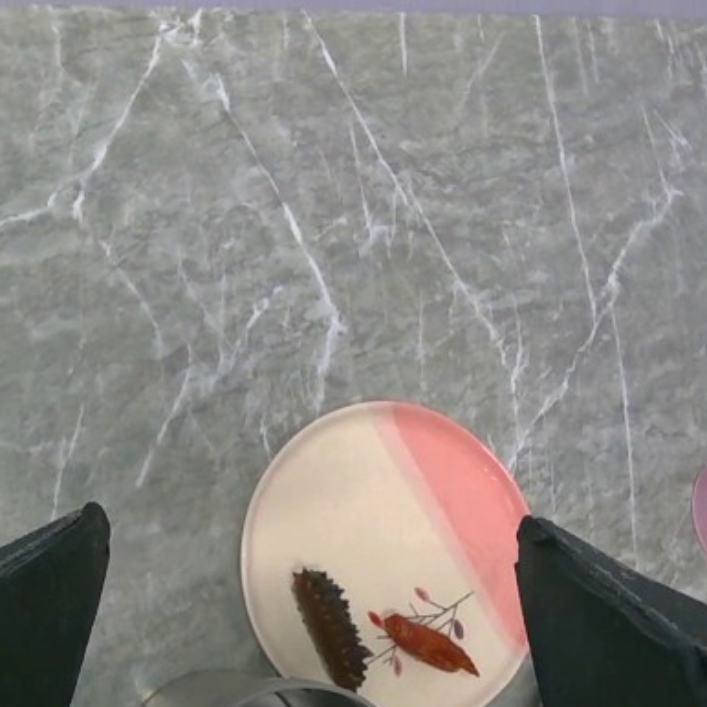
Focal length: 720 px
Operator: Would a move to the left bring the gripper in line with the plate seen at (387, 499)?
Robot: no
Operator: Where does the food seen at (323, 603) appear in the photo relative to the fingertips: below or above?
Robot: below
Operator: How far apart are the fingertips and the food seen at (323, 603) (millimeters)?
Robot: 276 millimeters
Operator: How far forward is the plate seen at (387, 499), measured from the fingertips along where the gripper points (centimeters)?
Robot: 19.0 centimeters
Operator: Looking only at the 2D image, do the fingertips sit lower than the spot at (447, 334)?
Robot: yes
